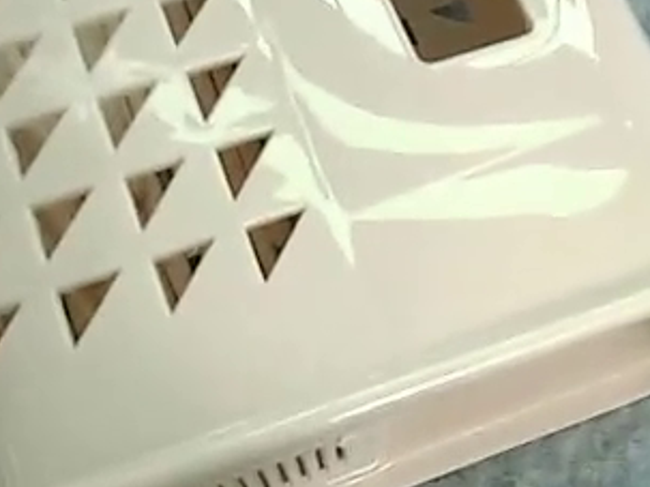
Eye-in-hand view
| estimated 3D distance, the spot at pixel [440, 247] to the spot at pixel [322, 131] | 2.9 cm |
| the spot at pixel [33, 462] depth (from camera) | 14.9 cm |
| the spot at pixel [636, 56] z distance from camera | 17.1 cm |
